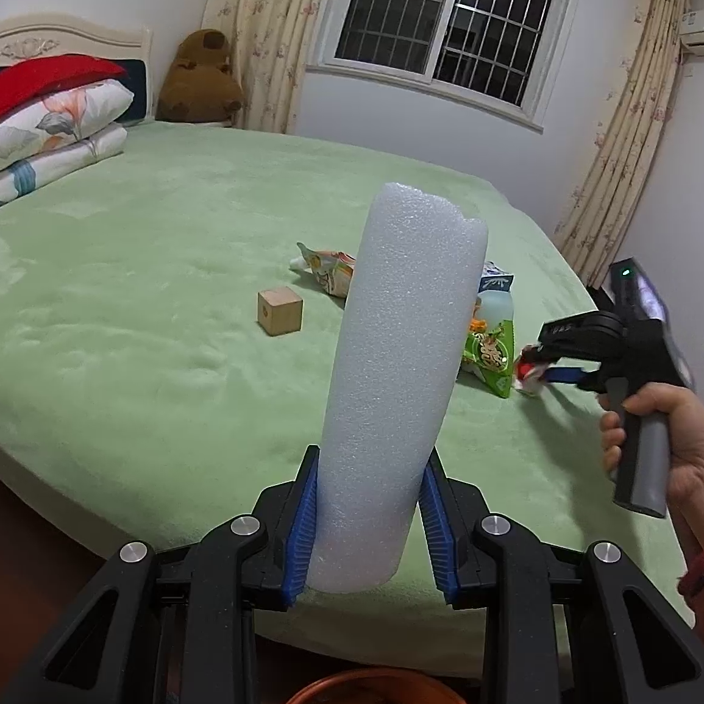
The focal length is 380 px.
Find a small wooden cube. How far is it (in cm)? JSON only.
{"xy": [280, 312], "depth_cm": 34.8}
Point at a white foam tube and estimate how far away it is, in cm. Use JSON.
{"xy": [400, 373], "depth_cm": 9.1}
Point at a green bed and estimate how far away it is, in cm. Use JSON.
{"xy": [126, 312], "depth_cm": 33.2}
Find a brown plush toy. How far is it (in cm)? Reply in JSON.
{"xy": [202, 80], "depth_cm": 157.9}
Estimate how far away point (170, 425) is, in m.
0.247
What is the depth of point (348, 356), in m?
0.091
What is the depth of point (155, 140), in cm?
115.3
